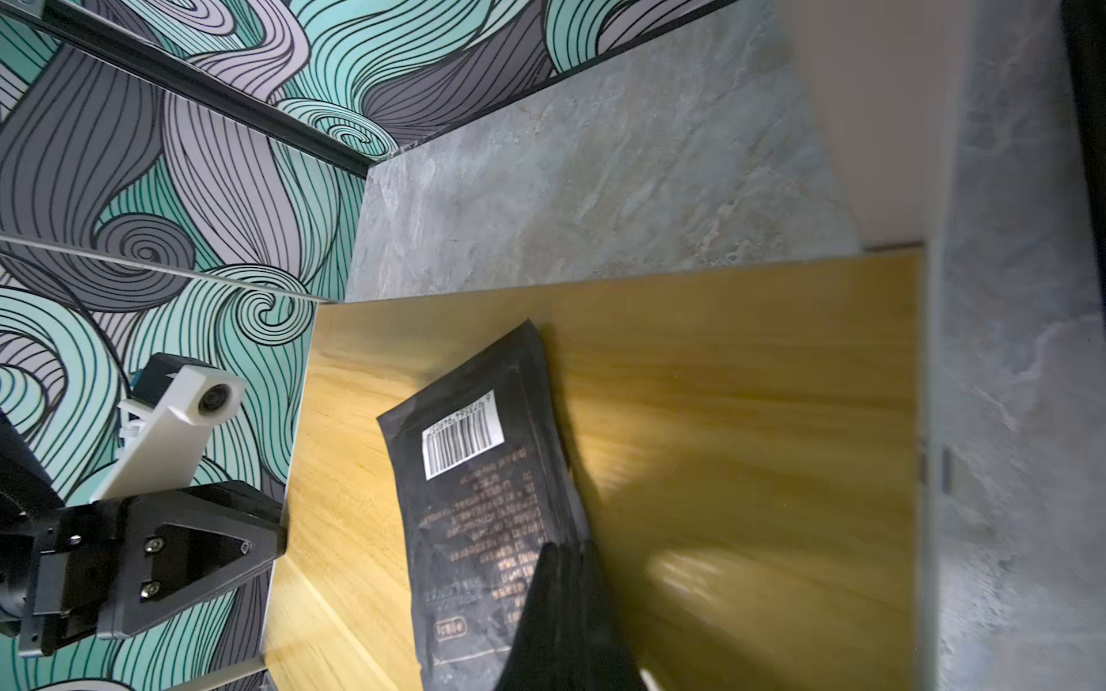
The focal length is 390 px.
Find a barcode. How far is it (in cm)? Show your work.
Pixel: (466, 433)
Endpoints: (450, 414), (471, 458)
Span in the image = sqrt((471 - 450)^2 + (458 - 414)^2) = 49 px
Physical span ≈ 1.7 cm
Distance = focal length * physical span / span in the image = 390 * 1.7 / 49 = 13.5 cm
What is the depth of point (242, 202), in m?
0.565
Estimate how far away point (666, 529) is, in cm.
8.5
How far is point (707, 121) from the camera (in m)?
0.267
